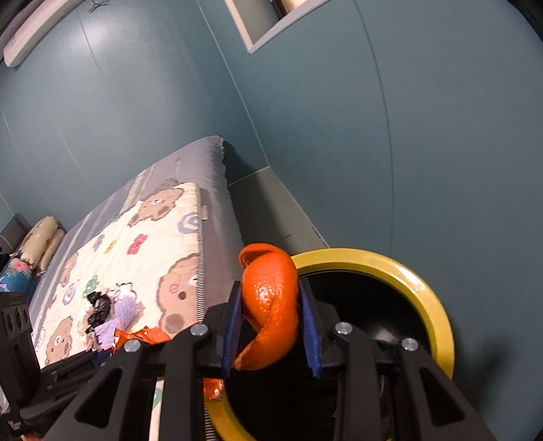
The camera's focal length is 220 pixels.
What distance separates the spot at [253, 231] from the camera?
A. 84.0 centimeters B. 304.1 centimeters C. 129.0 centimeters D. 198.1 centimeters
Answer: C
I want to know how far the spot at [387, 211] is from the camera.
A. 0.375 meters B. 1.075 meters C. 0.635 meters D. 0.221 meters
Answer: A
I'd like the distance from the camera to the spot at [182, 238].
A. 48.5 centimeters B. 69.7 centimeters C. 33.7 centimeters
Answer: A
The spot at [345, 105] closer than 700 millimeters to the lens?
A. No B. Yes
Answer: B
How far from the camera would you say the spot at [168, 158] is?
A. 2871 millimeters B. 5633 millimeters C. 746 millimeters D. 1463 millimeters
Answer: D
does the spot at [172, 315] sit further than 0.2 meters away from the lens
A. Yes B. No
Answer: A
